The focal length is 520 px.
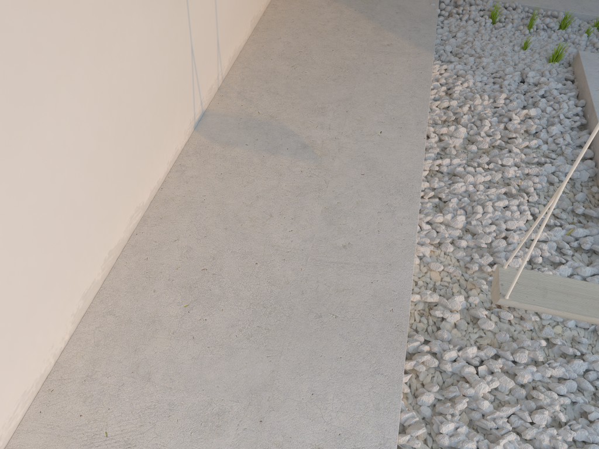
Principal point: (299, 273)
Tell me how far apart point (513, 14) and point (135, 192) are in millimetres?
2842

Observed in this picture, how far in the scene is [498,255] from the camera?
2070 mm

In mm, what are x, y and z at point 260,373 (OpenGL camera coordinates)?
(-123, -319, -1638)

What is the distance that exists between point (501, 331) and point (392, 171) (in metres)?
0.87

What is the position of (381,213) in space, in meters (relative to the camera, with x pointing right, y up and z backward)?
(0.34, 0.25, -2.14)

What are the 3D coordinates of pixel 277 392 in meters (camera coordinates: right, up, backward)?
(-0.07, -0.37, -1.60)

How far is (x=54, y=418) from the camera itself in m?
1.50

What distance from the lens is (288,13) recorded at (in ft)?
10.7

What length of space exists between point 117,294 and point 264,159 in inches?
36.1

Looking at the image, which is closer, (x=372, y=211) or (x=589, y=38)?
(x=372, y=211)

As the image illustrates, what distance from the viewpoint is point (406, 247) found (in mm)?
2030

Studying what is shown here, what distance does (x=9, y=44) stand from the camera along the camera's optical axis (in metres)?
1.14

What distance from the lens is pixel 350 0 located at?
3.44m

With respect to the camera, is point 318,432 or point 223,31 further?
point 223,31

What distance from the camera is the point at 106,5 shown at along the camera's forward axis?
4.89ft

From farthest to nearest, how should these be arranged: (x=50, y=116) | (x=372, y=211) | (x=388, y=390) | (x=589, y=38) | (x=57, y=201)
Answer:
(x=589, y=38), (x=372, y=211), (x=388, y=390), (x=57, y=201), (x=50, y=116)

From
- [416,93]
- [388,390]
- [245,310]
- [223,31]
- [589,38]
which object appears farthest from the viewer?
[589,38]

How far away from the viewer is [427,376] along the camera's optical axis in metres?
1.73

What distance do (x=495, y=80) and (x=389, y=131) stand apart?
2.90ft

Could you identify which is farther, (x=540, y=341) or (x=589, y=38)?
(x=589, y=38)

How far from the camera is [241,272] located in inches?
74.7

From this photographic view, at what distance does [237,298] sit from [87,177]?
624 mm

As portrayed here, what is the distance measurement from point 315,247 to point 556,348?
937 mm
